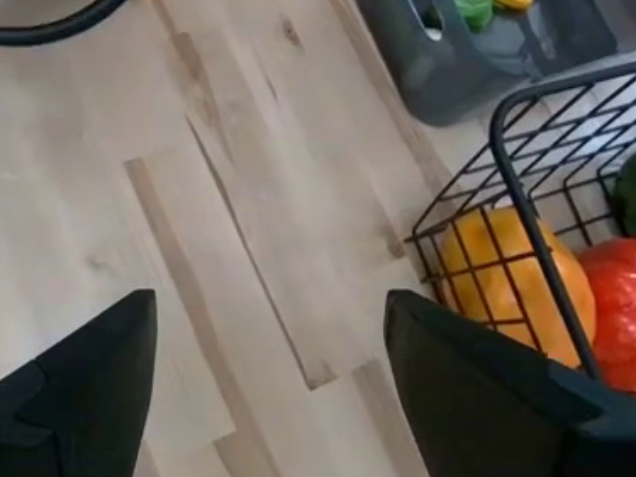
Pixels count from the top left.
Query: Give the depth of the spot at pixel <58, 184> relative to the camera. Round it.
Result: about 28 centimeters
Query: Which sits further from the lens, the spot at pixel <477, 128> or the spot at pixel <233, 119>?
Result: the spot at pixel <477, 128>
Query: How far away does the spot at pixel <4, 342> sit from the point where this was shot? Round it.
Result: about 25 centimeters
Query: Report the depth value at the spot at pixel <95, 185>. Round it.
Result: about 29 centimeters
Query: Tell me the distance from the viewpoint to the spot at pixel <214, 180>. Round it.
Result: about 31 centimeters
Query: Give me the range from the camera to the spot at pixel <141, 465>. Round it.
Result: about 26 centimeters
